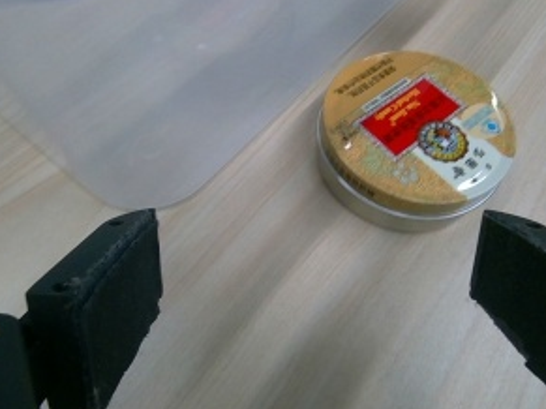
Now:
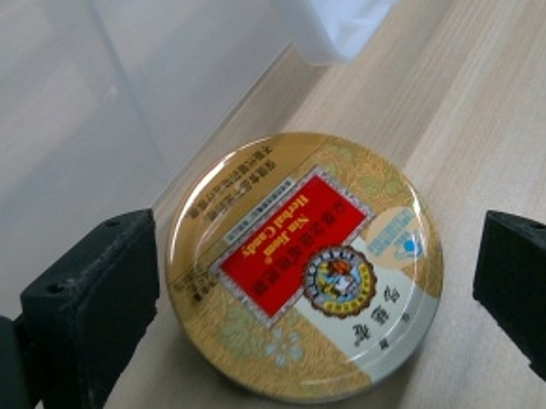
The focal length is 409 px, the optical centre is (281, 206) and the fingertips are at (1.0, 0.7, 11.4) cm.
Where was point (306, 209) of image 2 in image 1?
[418, 97]
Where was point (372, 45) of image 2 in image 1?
[457, 13]
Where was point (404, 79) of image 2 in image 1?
[479, 41]
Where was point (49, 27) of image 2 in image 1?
out of view
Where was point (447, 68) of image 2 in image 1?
[512, 37]
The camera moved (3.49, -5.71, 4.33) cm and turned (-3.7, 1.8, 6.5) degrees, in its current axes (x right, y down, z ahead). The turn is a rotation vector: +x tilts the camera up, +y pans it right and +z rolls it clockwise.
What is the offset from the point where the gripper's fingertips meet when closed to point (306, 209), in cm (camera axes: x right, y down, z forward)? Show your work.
Same point in image 1: (418, 97)
Lens distortion: small
Without the rotation = (418, 97) rotated by (3.7, -1.8, -6.5) degrees = (392, 55)
Shift in y = 55 - 209 = -154 px
Pixels from centre = 55 - 206 = -151 px
Depth = (focal length × move down - pixels from centre × move ahead) / shift = (409 × (-5.71) - (-151) × 4.33) / (-154) = (-2335.39 - (-653.83)) / (-154) = -1681.56 / (-154) = 10.9 cm
Right of the camera = (x - centre x) × depth / focal length = (306 - 281) × 10.9 / 409 = 0.7 cm
Down from the camera = (y - centre y) × depth / focal length = (209 - 206) × 10.9 / 409 = 0.1 cm
Offset = (right, down, depth) - fingertips = (0.7, 0.1, 10.9) - (1.0, 0.7, 11.4) = (-0.3, -0.6, -0.5) cm
Between the fingers? yes
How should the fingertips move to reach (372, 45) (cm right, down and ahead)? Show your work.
Same point in image 1: (457, 13)
Lens distortion: small
Without the rotation = (457, 13) rotated by (3.7, -1.8, -6.5) degrees = (423, -36)
Shift in y = -36 - 45 = -81 px
Pixels from centre = -36 - 206 = -242 px
Depth = (focal length × move down - pixels from centre × move ahead) / shift = (409 × (-5.71) - (-242) × 4.33) / (-81) = (-2335.39 - (-1047.86)) / (-81) = -1287.53 / (-81) = 15.9 cm
Right of the camera = (x - centre x) × depth / focal length = (372 - 281) × 15.9 / 409 = 3.5 cm
Down from the camera = (y - centre y) × depth / focal length = (45 - 206) × 15.9 / 409 = -6.3 cm
Offset = (right, down, depth) - fingertips = (3.5, -6.3, 15.9) - (1.0, 0.7, 11.4) = (2.5, -7.0, 4.5) cm
Between the fingers? no
